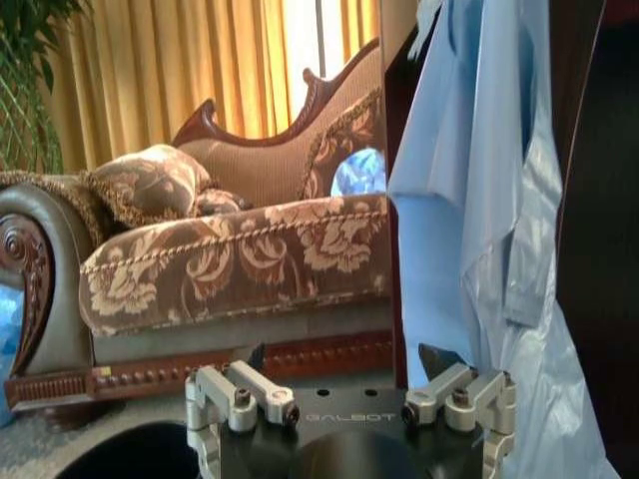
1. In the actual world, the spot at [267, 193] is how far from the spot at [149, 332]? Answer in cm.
It comes to 88.3 centimetres.
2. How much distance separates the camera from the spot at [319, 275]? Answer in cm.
Looks like 89.7 centimetres.
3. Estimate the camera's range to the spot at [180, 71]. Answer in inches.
The depth is 93.3 inches.
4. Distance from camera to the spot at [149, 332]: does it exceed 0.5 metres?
Yes
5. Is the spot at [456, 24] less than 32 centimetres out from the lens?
Yes
